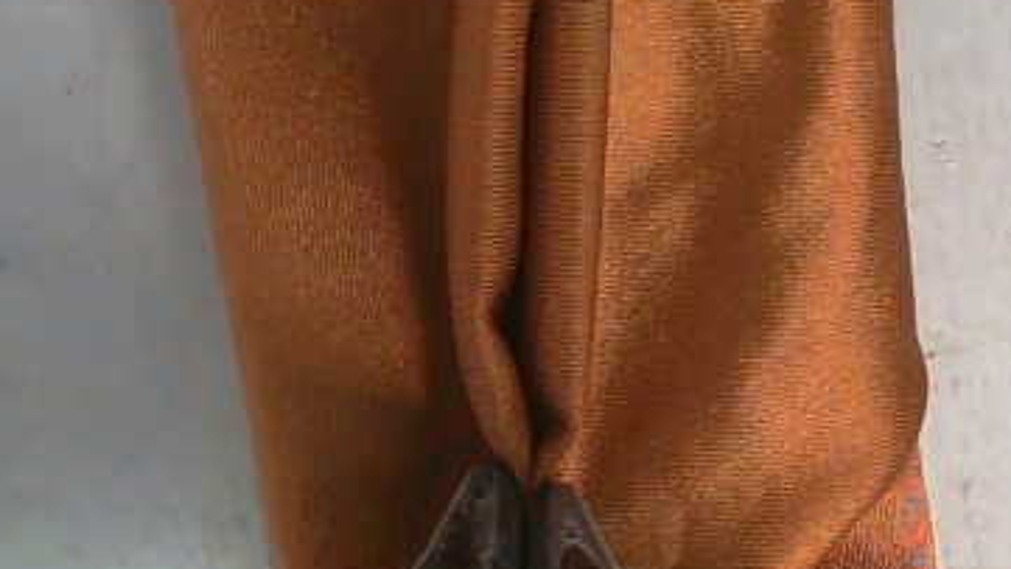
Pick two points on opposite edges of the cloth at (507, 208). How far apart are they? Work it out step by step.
Actual size ≈ 8.8 cm
Endpoints: (212, 230), (899, 179)
Apparent size = √((899 − 212)² + (230 − 179)²) = 689 px
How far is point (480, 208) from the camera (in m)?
0.137
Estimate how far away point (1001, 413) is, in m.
0.189
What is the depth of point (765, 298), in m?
0.153
